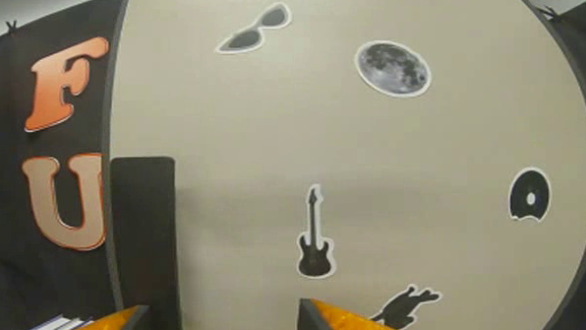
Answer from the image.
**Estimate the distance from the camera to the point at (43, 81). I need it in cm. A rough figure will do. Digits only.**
75

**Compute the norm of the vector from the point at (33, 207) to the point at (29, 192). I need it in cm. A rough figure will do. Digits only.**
5

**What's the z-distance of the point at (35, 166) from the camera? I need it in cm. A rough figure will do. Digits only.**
70

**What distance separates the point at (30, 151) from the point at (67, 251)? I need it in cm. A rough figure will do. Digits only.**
36

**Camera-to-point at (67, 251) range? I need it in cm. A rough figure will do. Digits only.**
68

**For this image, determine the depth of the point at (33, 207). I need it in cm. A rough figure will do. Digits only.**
68

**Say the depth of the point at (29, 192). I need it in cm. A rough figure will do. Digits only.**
69

